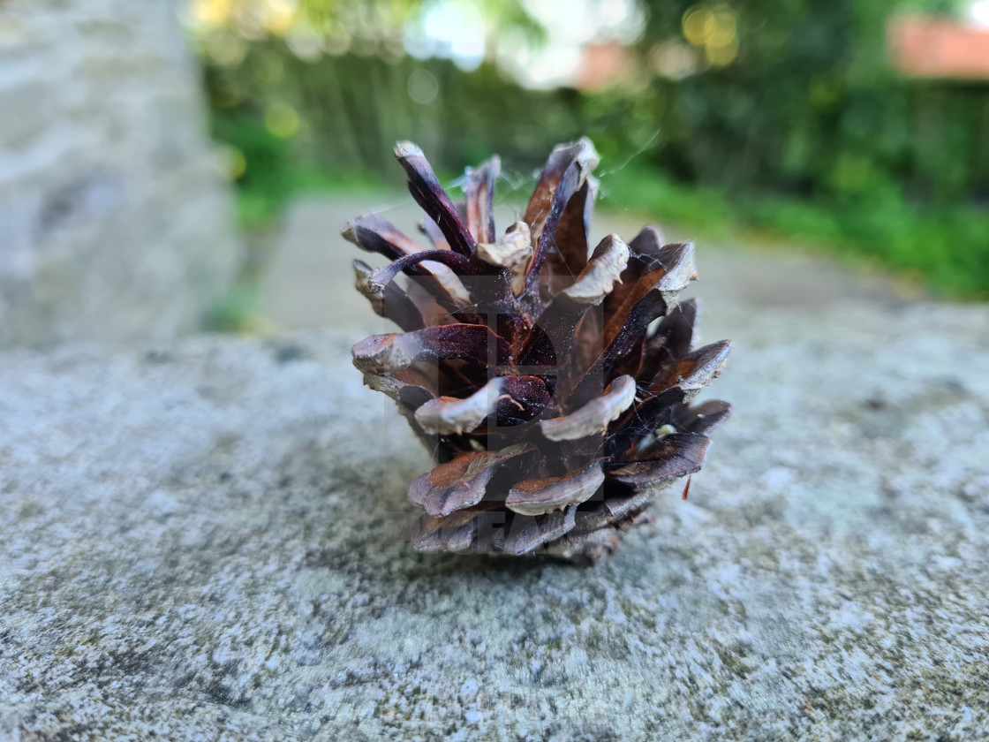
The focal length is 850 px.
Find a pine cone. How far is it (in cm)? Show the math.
Location: (536, 364)
Opposite edges: (411, 145), (610, 551)
Apparent size = √((610 − 411)² + (551 − 145)²) = 452 px
True size ≈ 5.1 cm
Depth = focal length × true size ÷ apparent size = 850 × 5.1 ÷ 452 = 9.6 cm
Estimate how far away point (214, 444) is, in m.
0.120
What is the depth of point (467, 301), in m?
0.097
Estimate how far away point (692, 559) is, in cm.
10.4
